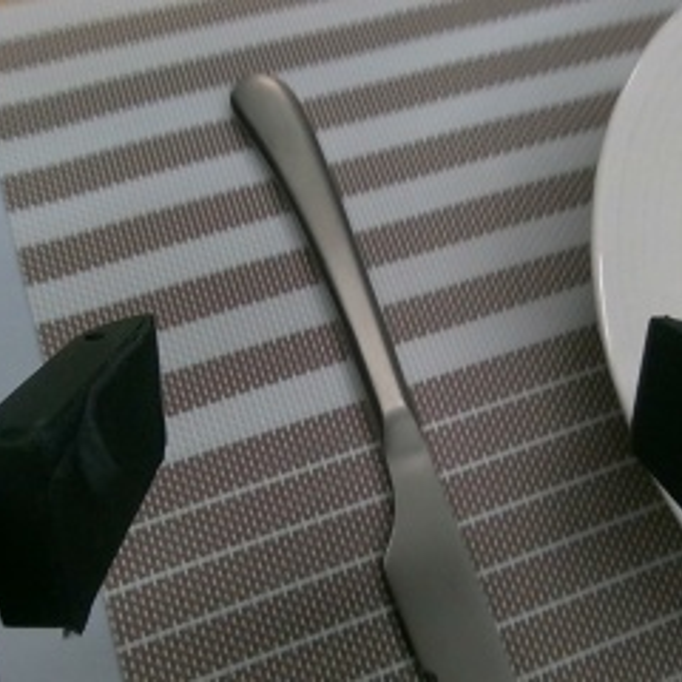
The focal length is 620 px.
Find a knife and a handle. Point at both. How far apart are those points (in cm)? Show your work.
Knife: pixel (439, 592), depth ≈ 15.0 cm
Handle: pixel (265, 106), depth ≈ 17.8 cm
Difference in the image plane ≈ 13.7 cm
Depth difference = 17.8 − 15.0 = 2.8 cm
Total distance = √(difference in the image plane² + depth difference²) = √(13.7² + 2.8²) = 14.0 cm
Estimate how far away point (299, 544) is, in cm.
15.3
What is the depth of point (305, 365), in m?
0.164
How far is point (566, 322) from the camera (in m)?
0.172
